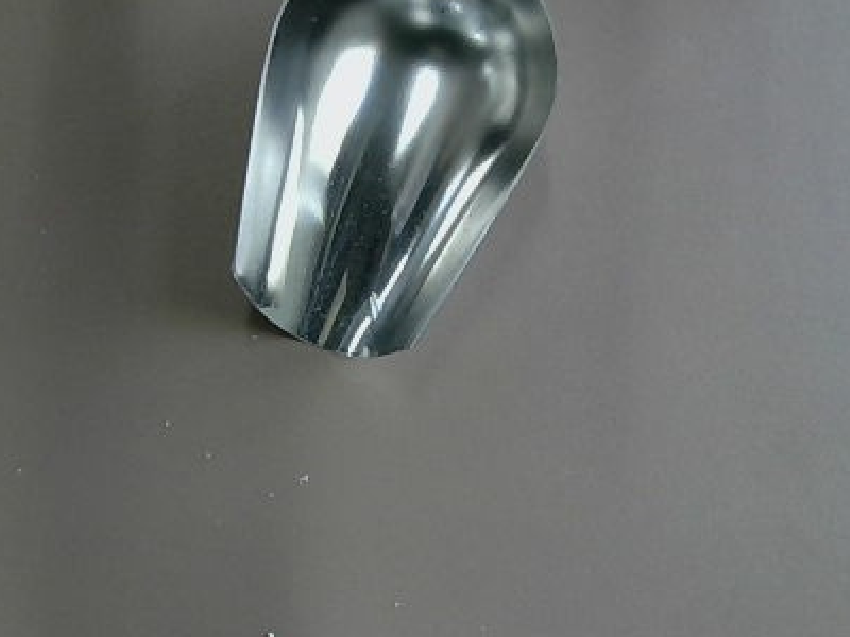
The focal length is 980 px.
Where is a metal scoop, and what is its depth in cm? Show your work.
Pixel: (389, 158)
Edge pixels: (272, 30), (555, 86)
Size in pixels = sqrt((555 - 272)**2 + (86 - 30)**2) = 288 px
Actual size ~ 9.6 cm
Depth = focal length * actual size / size in pixels = 980 * 9.6 / 288 = 32.7 cm
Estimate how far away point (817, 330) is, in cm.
35.7
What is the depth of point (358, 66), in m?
0.336
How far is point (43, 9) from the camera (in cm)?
36.8
